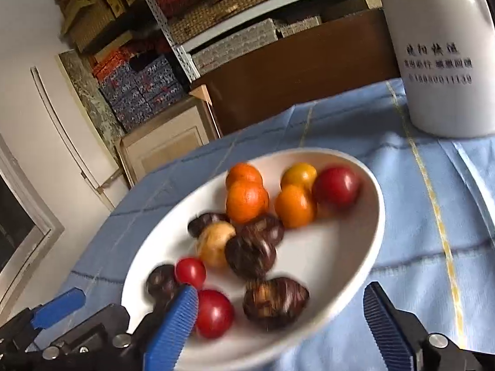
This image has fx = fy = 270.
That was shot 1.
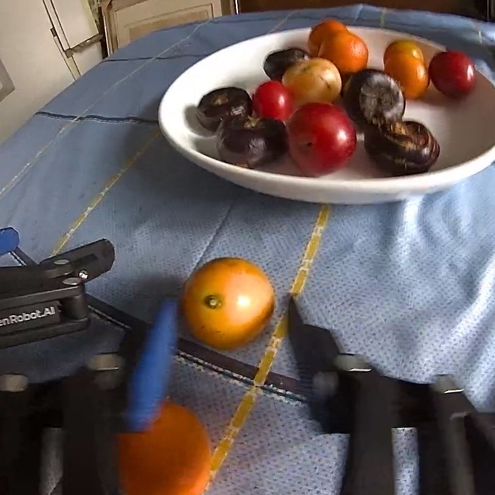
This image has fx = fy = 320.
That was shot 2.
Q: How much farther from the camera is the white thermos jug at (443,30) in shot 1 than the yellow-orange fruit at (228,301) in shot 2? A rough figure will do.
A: 3 in
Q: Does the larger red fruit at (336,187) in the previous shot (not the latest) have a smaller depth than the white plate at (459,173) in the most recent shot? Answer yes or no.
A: no
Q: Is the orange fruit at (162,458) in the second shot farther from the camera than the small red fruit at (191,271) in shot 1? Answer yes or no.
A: no
